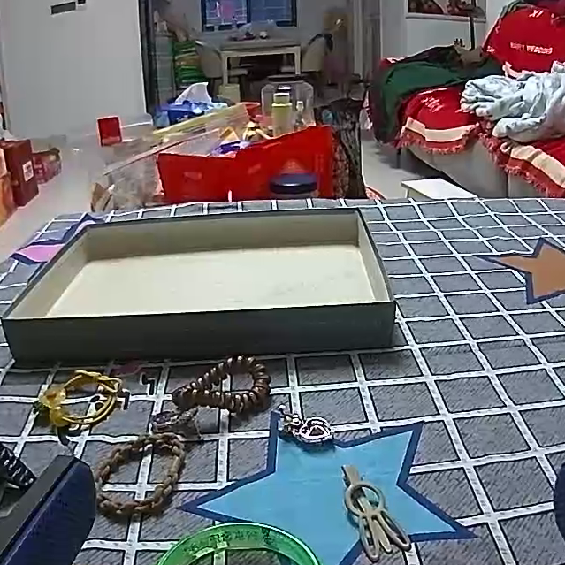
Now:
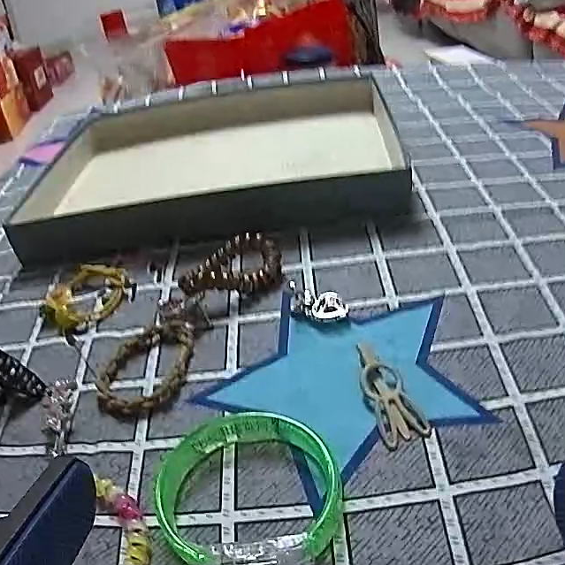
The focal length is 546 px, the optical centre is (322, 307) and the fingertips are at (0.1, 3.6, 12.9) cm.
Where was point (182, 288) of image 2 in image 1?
[175, 402]
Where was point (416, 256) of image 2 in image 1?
[396, 385]
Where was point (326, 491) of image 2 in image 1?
out of view
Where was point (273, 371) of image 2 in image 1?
[261, 486]
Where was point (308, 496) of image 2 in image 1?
out of view
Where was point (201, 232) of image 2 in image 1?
[193, 350]
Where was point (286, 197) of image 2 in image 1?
[275, 322]
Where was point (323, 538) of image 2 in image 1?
out of view
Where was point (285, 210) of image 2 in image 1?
[274, 335]
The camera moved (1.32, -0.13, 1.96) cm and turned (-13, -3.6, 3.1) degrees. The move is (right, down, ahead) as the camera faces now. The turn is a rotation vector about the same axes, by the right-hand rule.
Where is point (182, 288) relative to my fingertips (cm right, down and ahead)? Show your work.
Match in image 1: (175, 402)
Lens distortion: too large to triangulate
Depth: about 30.7 cm
Right of the camera = (x - centre x) * depth / focal length = (182 - 322) * 30.7 / 546 = -7.9 cm
Down from the camera = (y - centre y) * depth / focal length = (288 - 307) * 30.7 / 546 = -1.1 cm
Offset = (right, down, depth) - fingertips = (-7.9, -1.1, 30.7) - (0.1, 3.6, 12.9) = (-8.0, -4.7, 17.8) cm
Between the fingers? no
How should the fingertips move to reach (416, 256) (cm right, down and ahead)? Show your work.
Match in image 1: (396, 385)
Lens distortion: small
With the camera's turn undone = (396, 385) rotated by (13, 3.6, -3.1) degrees = (432, 256)
Disparity in x = 432 - 416 = 16 px
Pixels from centre = 432 - 322 = 110 px
Depth = (focal length * move right - pixels from centre * move ahead) / disparity = (546 * 1.32 - 110 * 1.96) / 16 = (720.72 - 215.6) / 16 = 505.12 / 16 = 31.6 cm
Right of the camera = (x - centre x) * depth / focal length = (416 - 322) * 31.6 / 546 = 5.4 cm
Down from the camera = (y - centre y) * depth / focal length = (256 - 307) * 31.6 / 546 = -3.0 cm
Offset = (right, down, depth) - fingertips = (5.4, -3.0, 31.6) - (0.1, 3.6, 12.9) = (5.3, -6.6, 18.7) cm
Between the fingers? no
